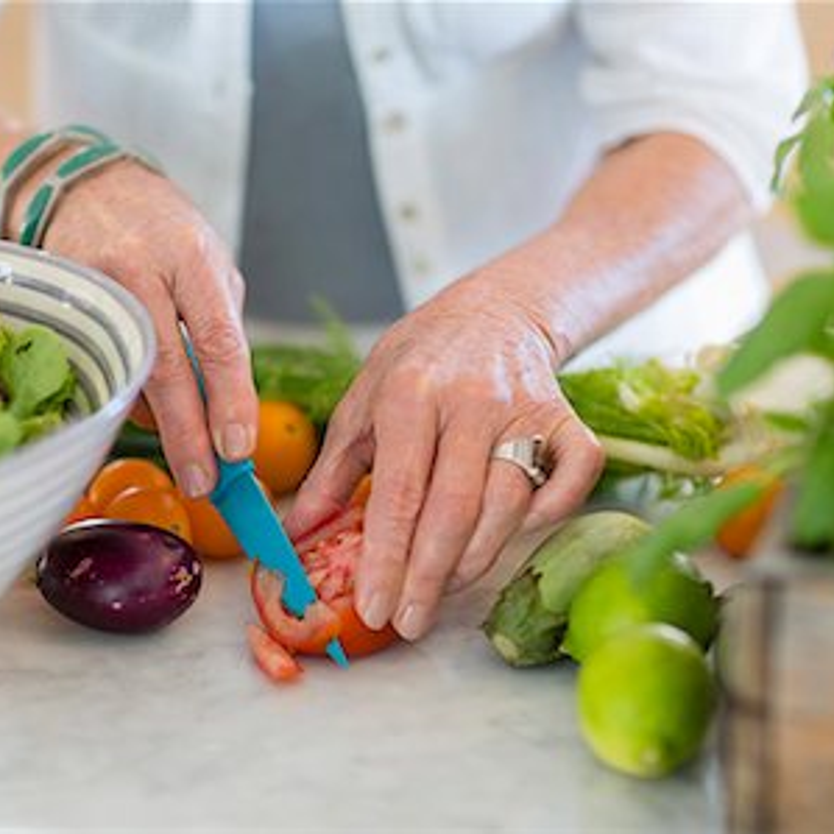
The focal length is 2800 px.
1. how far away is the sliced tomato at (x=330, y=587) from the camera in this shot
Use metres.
1.21 m.
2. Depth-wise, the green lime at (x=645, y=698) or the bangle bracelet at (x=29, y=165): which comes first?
The green lime.
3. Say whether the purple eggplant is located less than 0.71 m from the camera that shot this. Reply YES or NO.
NO.
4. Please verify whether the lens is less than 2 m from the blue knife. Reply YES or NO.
YES.
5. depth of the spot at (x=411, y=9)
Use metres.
1.61 m.
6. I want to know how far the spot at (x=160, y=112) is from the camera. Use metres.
1.70 m.
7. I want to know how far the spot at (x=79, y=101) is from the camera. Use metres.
1.74 m.
